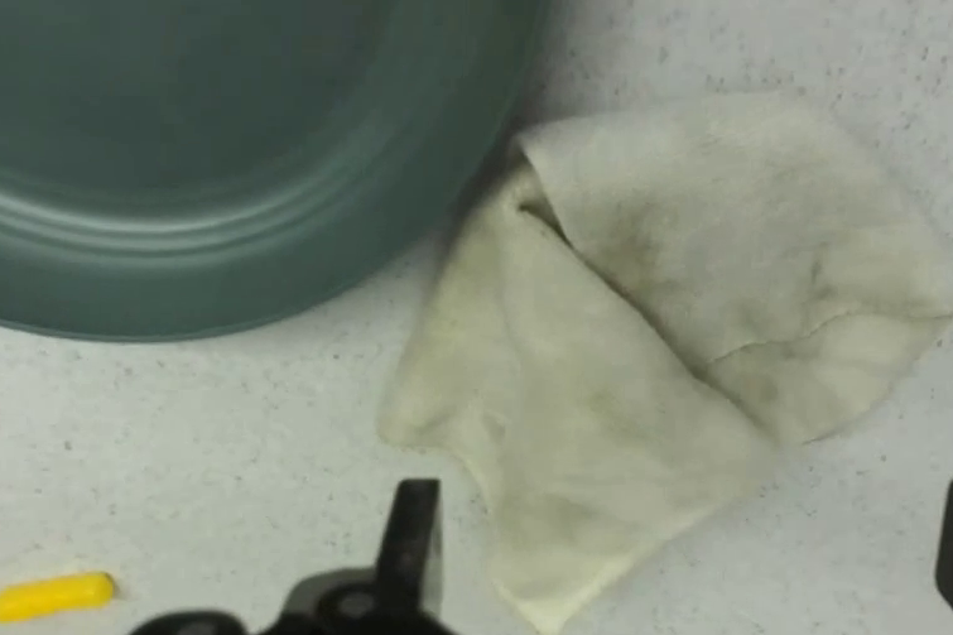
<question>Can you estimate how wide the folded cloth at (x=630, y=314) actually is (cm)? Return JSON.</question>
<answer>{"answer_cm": 17.5}</answer>
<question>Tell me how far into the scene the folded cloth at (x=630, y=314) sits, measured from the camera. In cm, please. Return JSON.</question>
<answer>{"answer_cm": 28.7}</answer>
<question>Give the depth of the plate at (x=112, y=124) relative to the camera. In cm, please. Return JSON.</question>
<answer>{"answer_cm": 27.5}</answer>
